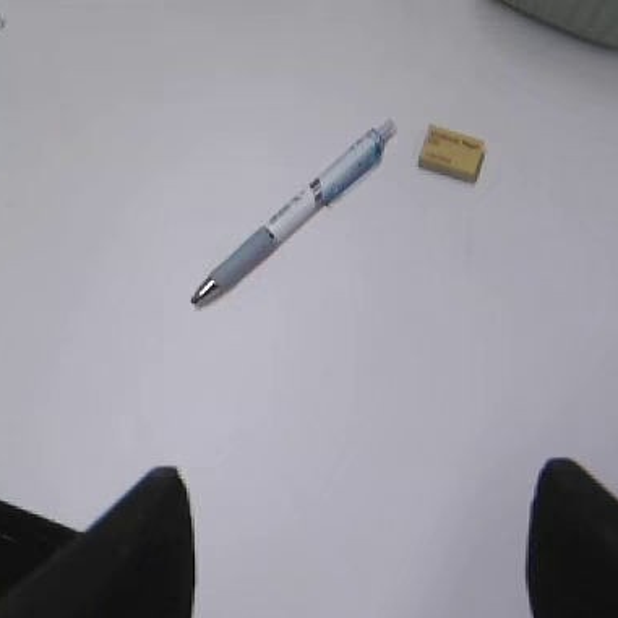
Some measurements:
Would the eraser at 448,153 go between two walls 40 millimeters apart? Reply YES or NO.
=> YES
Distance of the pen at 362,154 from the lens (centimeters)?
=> 42.5 centimeters
